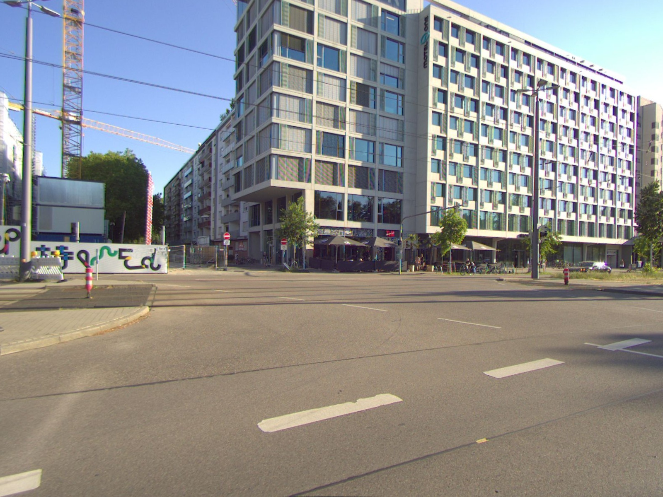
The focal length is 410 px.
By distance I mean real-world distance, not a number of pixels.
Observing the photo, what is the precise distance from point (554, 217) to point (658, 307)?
57.5 m

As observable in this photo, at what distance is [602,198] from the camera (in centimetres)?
6988

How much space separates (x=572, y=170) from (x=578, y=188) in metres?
3.22

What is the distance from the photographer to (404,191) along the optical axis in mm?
50551

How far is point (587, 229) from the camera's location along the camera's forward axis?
68.1 metres

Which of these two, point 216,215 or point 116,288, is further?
point 216,215

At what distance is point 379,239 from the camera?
43.2m

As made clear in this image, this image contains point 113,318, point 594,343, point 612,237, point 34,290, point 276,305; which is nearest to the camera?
point 594,343

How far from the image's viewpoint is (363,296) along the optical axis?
12.6 m

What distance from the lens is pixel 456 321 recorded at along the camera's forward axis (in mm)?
8421

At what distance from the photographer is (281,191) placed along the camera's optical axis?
4819cm

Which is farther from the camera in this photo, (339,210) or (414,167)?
(414,167)

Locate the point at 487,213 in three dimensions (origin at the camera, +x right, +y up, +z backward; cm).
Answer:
(2133, 454, -5568)

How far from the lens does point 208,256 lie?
38.8 meters

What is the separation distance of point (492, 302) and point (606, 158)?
247 feet

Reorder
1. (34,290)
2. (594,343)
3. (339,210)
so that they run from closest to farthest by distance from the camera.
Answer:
(594,343)
(34,290)
(339,210)

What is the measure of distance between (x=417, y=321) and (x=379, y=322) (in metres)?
0.86

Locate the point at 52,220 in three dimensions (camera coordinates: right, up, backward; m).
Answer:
(-29.53, 2.83, -43.19)

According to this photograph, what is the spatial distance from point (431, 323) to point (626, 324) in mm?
4215

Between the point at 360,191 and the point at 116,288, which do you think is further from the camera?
the point at 360,191

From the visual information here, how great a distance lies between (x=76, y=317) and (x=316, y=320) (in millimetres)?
4235

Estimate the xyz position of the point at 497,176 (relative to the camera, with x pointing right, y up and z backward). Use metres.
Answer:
(23.13, 9.62, -56.77)

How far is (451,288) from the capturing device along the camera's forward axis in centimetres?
1598
